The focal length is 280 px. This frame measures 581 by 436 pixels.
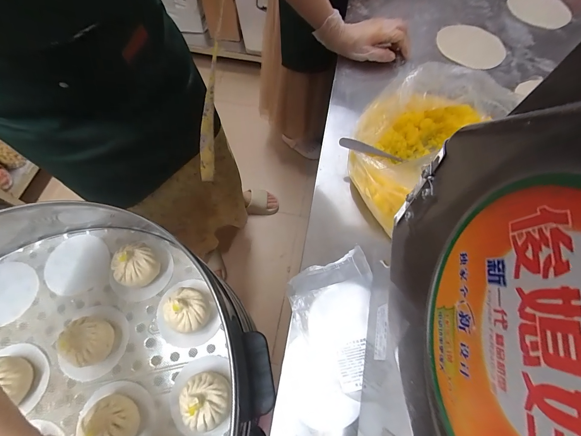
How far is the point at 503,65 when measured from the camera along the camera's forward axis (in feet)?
1.846

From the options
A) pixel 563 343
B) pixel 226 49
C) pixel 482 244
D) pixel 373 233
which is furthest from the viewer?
pixel 226 49

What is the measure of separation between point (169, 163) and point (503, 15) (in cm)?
79.7

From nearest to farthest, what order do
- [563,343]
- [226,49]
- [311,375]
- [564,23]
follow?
[563,343] → [311,375] → [564,23] → [226,49]

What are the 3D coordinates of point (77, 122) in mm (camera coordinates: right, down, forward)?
(-334, -150, 443)

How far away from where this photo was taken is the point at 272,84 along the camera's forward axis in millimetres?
1058

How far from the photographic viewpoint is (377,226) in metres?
0.401

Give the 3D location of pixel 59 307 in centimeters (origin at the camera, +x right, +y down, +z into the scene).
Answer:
(-34.9, 13.5, 42.7)

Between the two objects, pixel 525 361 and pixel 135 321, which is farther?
pixel 135 321

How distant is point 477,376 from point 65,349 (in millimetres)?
442

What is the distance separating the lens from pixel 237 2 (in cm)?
132.5

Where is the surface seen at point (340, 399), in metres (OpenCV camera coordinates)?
(0.053, 0.191, 0.297)

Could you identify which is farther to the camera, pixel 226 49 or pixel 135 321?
pixel 226 49

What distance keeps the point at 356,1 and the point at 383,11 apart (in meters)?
0.073

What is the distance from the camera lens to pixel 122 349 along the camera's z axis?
15.84 inches

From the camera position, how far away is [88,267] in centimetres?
44.8

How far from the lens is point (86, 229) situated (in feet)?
1.576

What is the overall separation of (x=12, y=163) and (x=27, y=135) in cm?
98.7

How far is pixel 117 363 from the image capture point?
15.49 inches

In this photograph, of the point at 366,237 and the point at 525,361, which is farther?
the point at 366,237

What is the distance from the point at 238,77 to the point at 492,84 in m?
1.432

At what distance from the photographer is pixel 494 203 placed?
0.103 meters

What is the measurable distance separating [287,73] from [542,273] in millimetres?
1062
